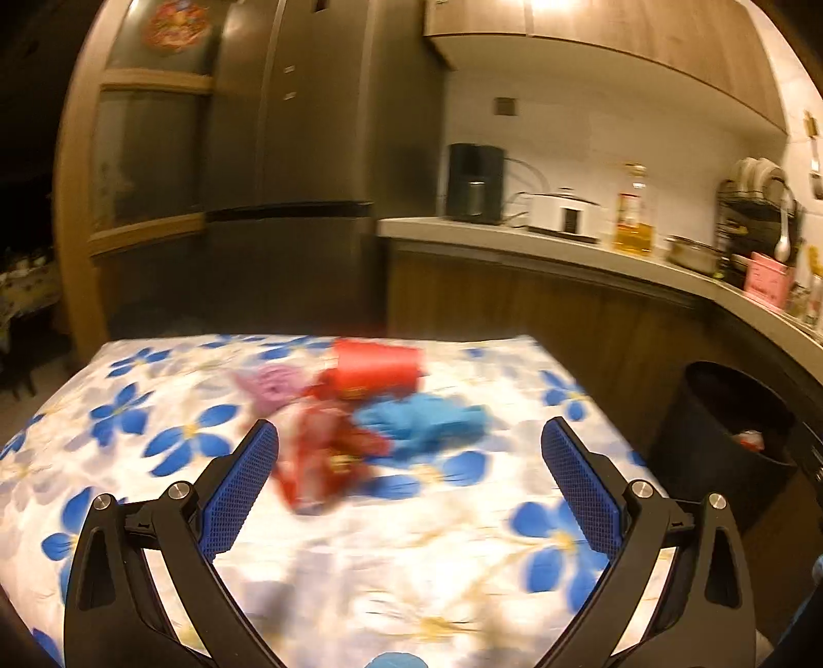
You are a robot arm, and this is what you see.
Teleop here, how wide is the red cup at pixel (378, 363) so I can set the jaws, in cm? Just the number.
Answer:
5.6
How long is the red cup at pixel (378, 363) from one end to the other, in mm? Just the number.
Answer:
83
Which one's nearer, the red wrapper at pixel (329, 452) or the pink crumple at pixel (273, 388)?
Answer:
red wrapper
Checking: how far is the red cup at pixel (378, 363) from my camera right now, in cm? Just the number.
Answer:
28.4
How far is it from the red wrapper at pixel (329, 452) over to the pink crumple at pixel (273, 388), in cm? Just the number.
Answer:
10.7
